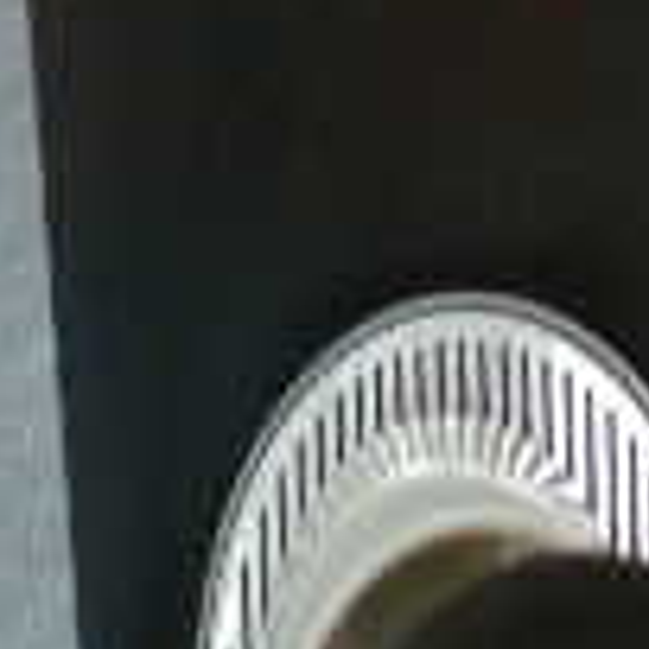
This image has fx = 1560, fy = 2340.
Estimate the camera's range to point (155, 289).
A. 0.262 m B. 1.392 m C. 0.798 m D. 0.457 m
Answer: D
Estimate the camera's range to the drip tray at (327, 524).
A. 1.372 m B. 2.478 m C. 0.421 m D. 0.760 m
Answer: C
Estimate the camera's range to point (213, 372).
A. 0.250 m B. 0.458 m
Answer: B
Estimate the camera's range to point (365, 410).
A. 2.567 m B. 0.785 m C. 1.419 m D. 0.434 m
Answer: D
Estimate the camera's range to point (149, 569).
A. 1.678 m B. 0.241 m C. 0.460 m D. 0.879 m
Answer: C
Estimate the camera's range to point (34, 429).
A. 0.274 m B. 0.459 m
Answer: B
